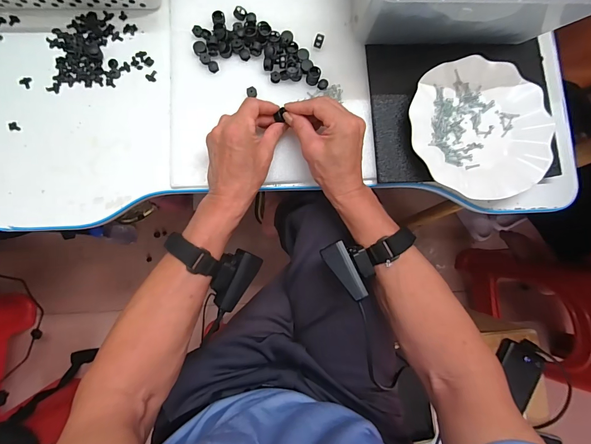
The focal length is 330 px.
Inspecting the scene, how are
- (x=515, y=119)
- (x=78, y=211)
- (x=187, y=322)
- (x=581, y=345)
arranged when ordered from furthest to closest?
(x=581, y=345) > (x=515, y=119) > (x=78, y=211) > (x=187, y=322)

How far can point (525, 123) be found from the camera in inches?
17.21

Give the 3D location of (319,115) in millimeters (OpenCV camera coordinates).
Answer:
(26, -120, 361)

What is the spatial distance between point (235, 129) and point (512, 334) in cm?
64.2

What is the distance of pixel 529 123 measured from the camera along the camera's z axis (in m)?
0.436

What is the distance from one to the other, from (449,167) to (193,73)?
0.357 metres

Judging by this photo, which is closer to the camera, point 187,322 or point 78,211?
point 187,322

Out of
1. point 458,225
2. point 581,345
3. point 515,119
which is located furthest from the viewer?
point 458,225

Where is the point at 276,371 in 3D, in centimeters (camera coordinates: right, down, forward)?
(-2.6, 19.8, 45.1)

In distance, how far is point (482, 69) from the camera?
42.7cm

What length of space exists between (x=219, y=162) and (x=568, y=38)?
4.077ft

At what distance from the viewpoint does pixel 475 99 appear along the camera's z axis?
437 mm

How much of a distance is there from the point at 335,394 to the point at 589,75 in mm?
1215

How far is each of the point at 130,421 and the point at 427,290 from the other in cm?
30.7

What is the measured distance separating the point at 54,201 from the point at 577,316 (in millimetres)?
990

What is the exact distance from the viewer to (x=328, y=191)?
0.385m

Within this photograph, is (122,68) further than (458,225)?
No

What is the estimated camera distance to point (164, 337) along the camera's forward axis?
330mm

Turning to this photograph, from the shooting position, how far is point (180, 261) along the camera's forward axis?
356 mm

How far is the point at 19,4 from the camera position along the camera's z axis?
0.404 meters

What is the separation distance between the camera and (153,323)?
331 millimetres

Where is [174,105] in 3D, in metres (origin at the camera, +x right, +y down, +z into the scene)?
(-0.159, -0.153, 0.418)

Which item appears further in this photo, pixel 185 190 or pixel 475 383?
pixel 185 190
